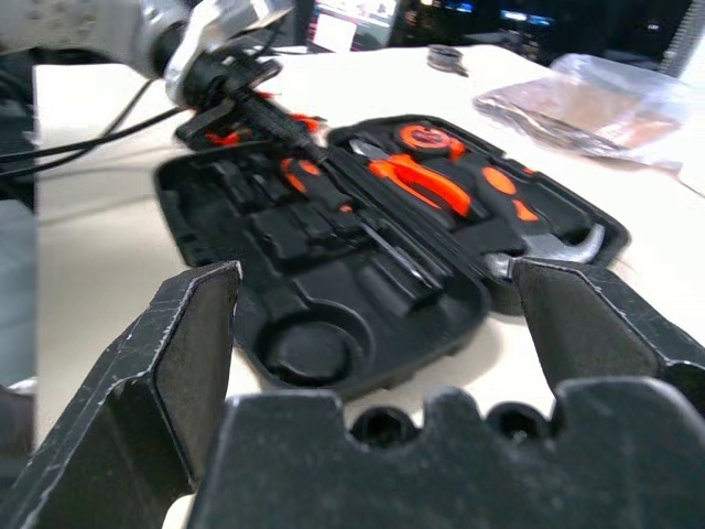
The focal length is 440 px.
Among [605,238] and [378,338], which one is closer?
[378,338]

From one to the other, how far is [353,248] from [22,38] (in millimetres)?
262

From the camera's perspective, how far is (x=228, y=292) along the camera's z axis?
9.4 centimetres

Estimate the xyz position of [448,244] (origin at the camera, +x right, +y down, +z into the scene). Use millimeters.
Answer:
(66, -11, 282)

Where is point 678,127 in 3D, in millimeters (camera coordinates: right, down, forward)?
(359, -146, 467)

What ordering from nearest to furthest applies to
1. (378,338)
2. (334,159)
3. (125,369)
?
(125,369) < (378,338) < (334,159)

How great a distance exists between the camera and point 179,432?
62mm

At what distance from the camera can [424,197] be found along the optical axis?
336mm

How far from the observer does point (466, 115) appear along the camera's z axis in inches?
21.96

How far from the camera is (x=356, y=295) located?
9.81 inches

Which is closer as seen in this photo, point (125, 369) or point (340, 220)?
point (125, 369)

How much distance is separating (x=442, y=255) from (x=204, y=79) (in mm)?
212

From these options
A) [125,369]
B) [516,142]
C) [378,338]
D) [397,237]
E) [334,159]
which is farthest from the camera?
[516,142]

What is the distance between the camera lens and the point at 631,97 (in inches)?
20.88

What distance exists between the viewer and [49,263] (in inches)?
10.84

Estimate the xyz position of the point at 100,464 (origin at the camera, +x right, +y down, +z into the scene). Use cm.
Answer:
(-3.0, 2.5, 5.3)

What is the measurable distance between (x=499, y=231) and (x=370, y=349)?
146mm

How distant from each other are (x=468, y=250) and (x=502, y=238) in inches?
1.44

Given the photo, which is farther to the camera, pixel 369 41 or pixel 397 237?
pixel 369 41

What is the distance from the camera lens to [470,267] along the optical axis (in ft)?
0.873

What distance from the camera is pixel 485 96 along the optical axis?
0.539 metres

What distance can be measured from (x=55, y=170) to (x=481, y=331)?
358mm

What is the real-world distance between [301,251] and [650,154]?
1.366 feet
